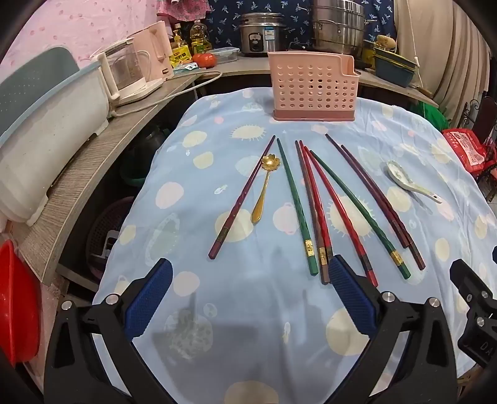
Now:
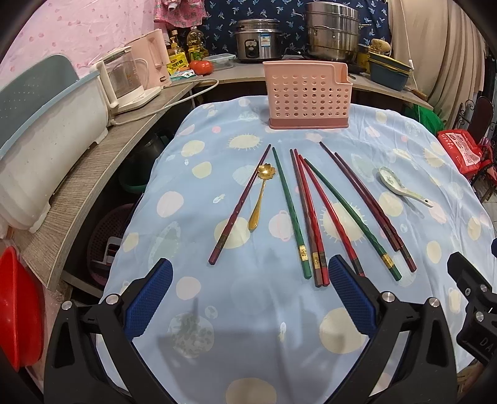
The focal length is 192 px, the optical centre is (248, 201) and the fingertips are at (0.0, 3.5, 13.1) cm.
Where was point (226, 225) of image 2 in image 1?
[227, 217]
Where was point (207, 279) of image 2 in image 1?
[207, 274]
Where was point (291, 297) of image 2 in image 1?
[296, 295]
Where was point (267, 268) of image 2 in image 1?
[271, 263]
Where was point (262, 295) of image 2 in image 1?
[265, 292]
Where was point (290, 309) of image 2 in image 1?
[295, 307]
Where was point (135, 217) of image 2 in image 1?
[134, 209]
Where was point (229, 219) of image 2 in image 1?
[230, 211]
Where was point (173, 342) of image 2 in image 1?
[169, 341]
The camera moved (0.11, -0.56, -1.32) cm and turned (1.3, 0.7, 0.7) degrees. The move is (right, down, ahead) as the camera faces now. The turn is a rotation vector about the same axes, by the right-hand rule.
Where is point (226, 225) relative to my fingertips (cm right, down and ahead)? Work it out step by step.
Same point in image 1: (227, 217)
Lens distortion: small
With the camera's turn undone = (227, 217) rotated by (-1.3, -0.7, -0.7) degrees = (225, 222)
Parallax in y = 222 - 225 = -3 px, too small to triangulate
Depth by eye: about 24.6 cm
Right of the camera = (x - centre x) * depth / focal length = (226 - 248) * 24.6 / 192 = -2.8 cm
Down from the camera = (y - centre y) * depth / focal length = (225 - 201) * 24.6 / 192 = 3.1 cm
Offset = (right, down, depth) - fingertips = (-2.8, 3.1, 24.6) - (0.0, 3.5, 13.1) = (-2.8, -0.4, 11.5) cm
Would the fingertips close on that exact spot? no
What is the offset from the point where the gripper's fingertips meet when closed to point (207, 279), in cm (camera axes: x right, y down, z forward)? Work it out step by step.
Same point in image 1: (207, 274)
Lens distortion: small
With the camera's turn undone = (207, 274) rotated by (-1.3, -0.7, -0.7) degrees = (205, 280)
Parallax in x = 205 - 207 = -2 px, too small to triangulate
Depth by eye: about 19.9 cm
Right of the camera: about -4.6 cm
Down from the camera: about 8.7 cm
Offset = (right, down, depth) - fingertips = (-4.6, 8.7, 19.9) - (0.0, 3.5, 13.1) = (-4.6, 5.2, 6.8) cm
Would the fingertips close on that exact spot? no
